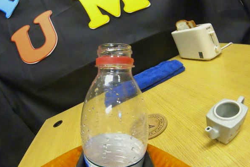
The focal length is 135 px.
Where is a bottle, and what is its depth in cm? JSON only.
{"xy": [113, 121], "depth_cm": 9.4}
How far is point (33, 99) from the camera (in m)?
0.686
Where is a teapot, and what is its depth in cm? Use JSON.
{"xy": [226, 119], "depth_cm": 13.0}
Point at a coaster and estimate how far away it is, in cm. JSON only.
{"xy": [156, 126], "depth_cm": 27.6}
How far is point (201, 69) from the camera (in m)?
0.429
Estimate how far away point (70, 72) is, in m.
0.640
